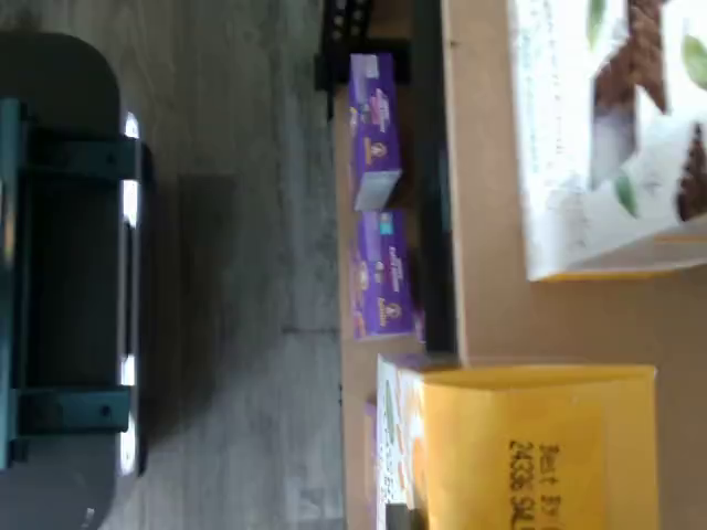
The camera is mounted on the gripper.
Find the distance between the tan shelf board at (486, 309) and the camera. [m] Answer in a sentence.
The range from the camera to the tan shelf board at (486, 309) is 0.278 meters.
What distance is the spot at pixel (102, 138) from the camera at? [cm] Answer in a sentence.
Measured from the camera, the spot at pixel (102, 138) is 63.4 centimeters away.
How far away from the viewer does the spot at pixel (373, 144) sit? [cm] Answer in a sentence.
The distance between the lens and the spot at pixel (373, 144) is 74.7 centimeters.
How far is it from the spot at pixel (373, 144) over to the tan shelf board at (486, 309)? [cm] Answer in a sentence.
A straight line from the spot at pixel (373, 144) to the tan shelf board at (486, 309) would be 49.8 centimeters long.
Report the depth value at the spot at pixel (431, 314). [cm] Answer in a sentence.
The z-distance from the camera to the spot at pixel (431, 314) is 32.7 centimeters.
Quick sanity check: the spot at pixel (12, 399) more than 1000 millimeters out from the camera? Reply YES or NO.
NO.
